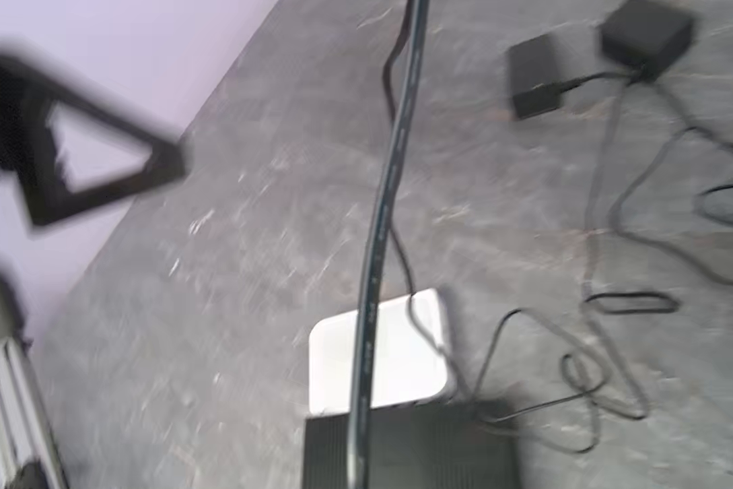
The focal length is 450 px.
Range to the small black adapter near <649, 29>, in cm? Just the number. 30.2
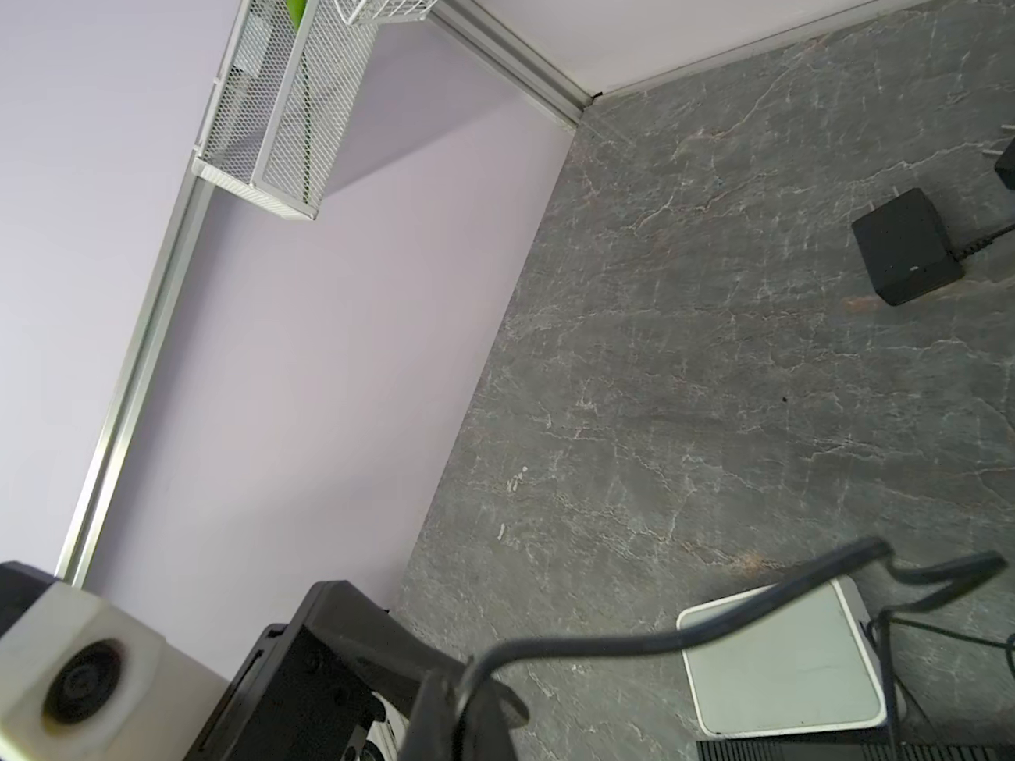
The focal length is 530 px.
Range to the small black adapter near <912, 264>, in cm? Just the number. 28.7
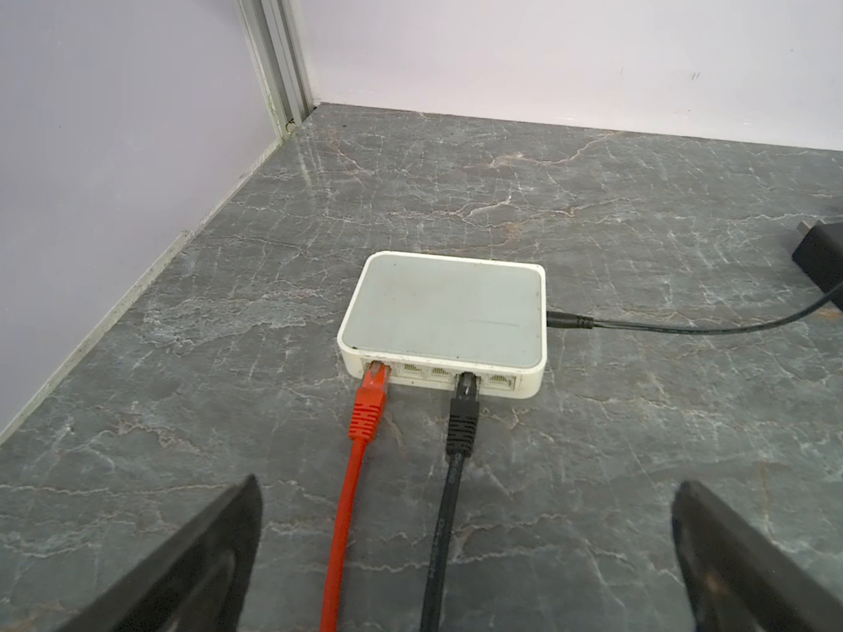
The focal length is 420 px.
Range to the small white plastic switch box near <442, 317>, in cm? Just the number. 21.5
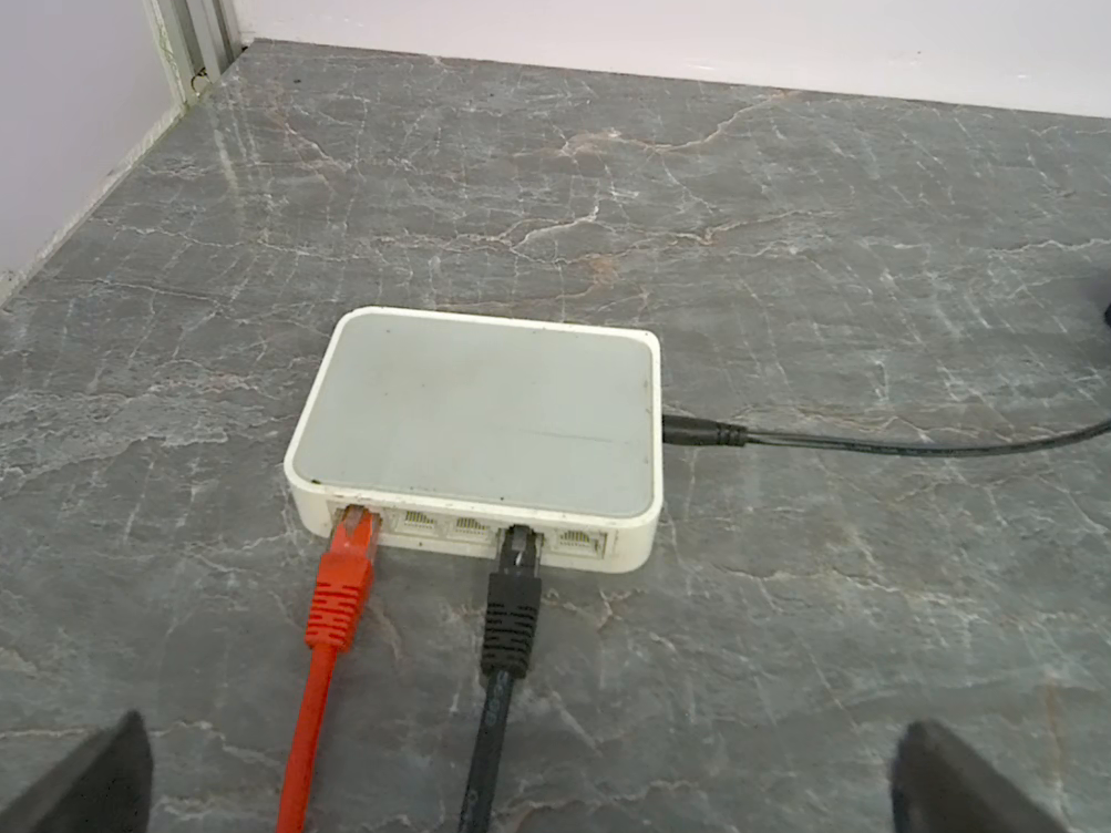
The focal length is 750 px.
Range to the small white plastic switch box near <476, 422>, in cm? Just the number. 21.6
